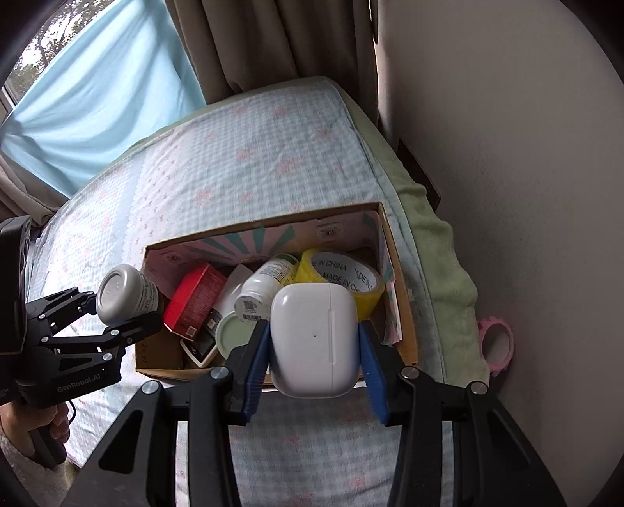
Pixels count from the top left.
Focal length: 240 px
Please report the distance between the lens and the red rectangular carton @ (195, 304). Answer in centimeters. 27.5
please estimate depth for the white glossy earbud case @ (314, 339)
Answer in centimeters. 10.4
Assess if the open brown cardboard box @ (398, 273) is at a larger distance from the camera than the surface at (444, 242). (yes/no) No
